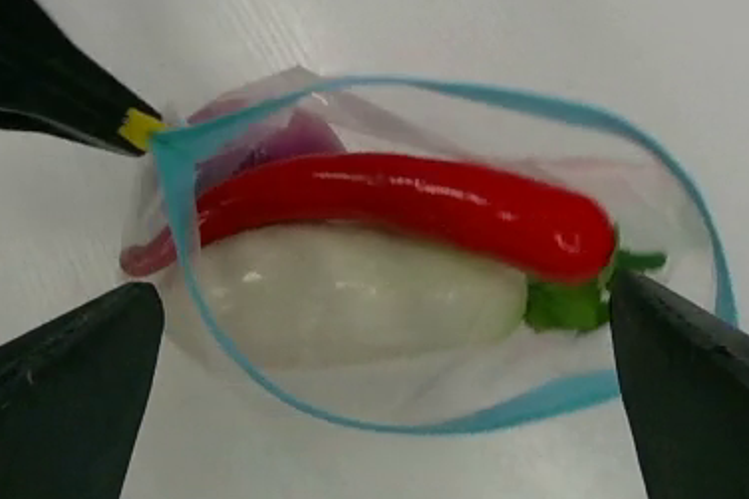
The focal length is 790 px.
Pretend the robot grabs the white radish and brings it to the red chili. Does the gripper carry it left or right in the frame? right
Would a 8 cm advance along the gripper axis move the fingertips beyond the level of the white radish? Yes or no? yes
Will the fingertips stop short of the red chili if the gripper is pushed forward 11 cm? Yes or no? no
